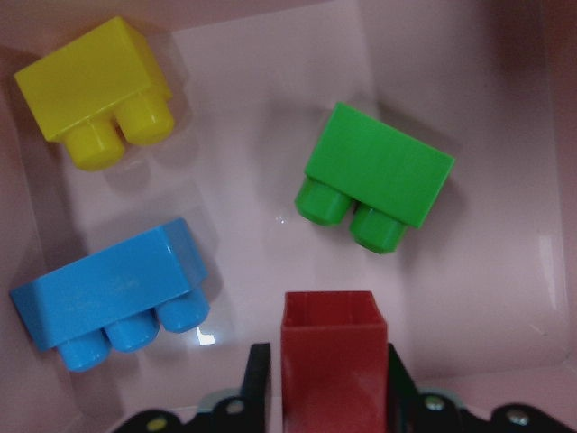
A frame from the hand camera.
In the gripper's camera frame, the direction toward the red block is up.
